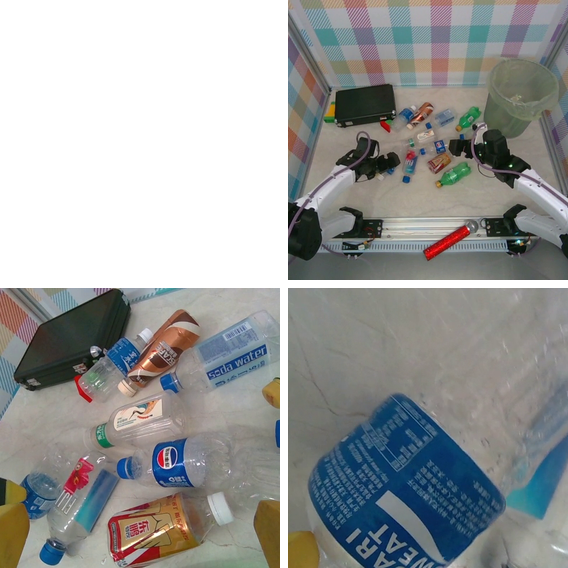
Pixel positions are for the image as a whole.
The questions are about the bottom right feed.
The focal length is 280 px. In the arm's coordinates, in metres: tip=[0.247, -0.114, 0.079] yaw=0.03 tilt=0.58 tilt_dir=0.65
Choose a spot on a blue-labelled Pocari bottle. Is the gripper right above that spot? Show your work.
Blue-labelled Pocari bottle: pixel (405, 489)
Spot straight below the gripper: (453, 546)
Offset right in the image ≈ -0.016 m
Offset up in the image ≈ 0.023 m
Image right, in the arm's axes = (cos(yaw), sin(yaw)) = (cos(0.03), sin(0.03)) = (1.000, 0.030)
Image up, in the arm's axes = (-sin(yaw), cos(yaw)) = (-0.030, 1.000)
Move = offset right × image right + offset up × image up = -0.016 × (1.000, 0.030) + 0.023 × (-0.030, 1.000) = (-0.017, 0.023) m
Target = tip + move = (0.247, -0.114) + (-0.017, 0.023) = (0.230, -0.091) m
Distance to move = √((-0.017)² + 0.023²) = 0.029 m
Lined up (within 0.02 m)? 0.029 ≥ 0.02, so no
